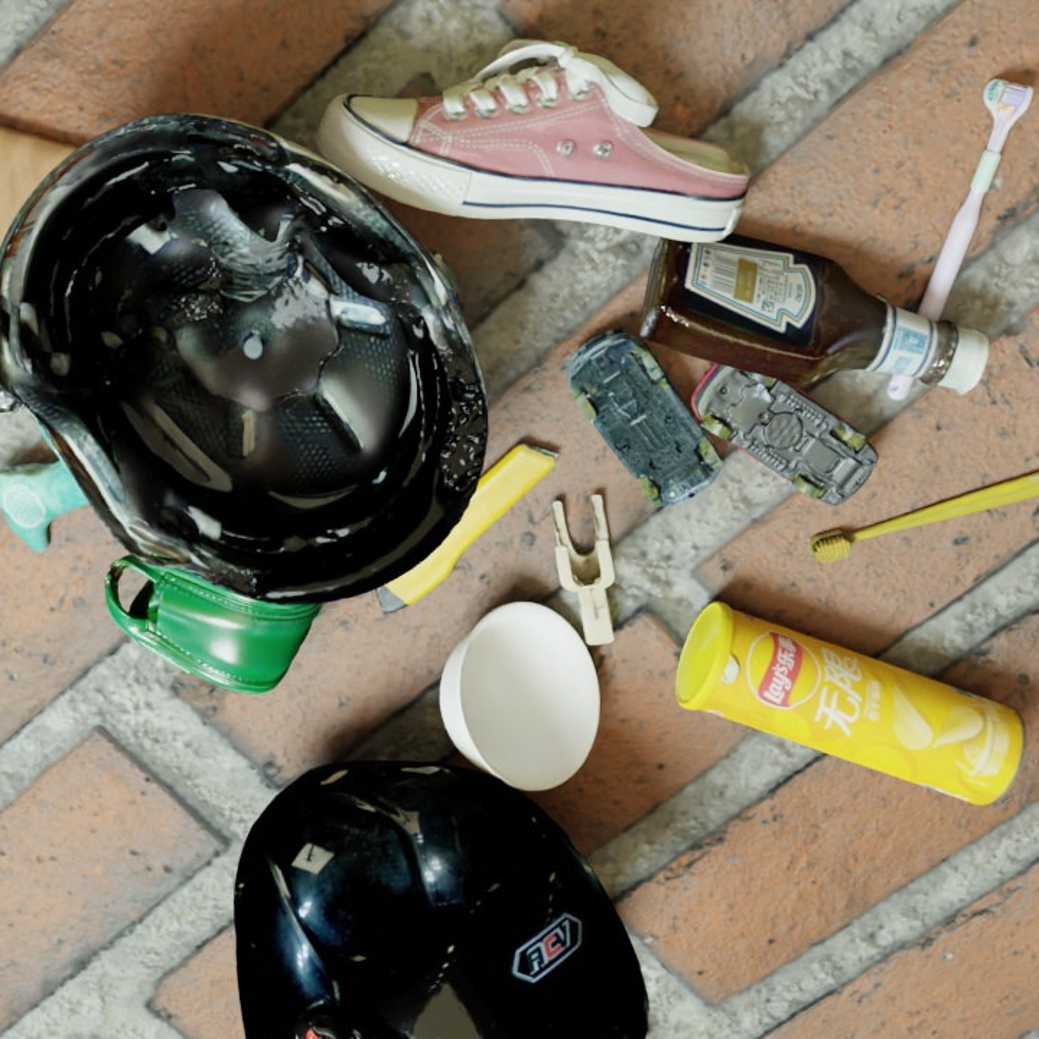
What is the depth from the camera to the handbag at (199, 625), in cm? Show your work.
Edge pixels: (105, 588), (303, 641)
Physical size across the view ≈ 12.5 cm
Size in pixels = √((303 - 105)² + (641 - 588)²) = 205 px
Focal length ≈ 1320 px
Depth = focal length · physical size / size in pixels = 1320 · 12.5 / 205 = 80.5 cm
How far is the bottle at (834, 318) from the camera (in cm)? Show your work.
Edge pixels: (649, 272), (983, 373)
Physical size across the view ≈ 20.1 cm
Size in pixels = √((983 - 649)² + (373 - 272)²) = 349 px
Depth = focal length · physical size / size in pixels = 1320 · 20.1 / 349 = 76.0 cm
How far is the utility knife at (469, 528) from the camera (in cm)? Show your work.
Edge pixels: (544, 448), (384, 612)
Physical size across the view ≈ 14.7 cm
Size in pixels = √((544 - 384)² + (612 - 448)²) = 229 px
Depth = focal length · physical size / size in pixels = 1320 · 14.7 / 229 = 84.7 cm
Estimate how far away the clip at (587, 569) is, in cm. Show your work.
Edge pixels: (591, 495), (611, 643)
Physical size across the view ≈ 9.4 cm
Size in pixels = √((611 - 591)² + (643 - 495)²) = 149 px
Depth = focal length · physical size / size in pixels = 1320 · 9.4 / 149 = 83.3 cm
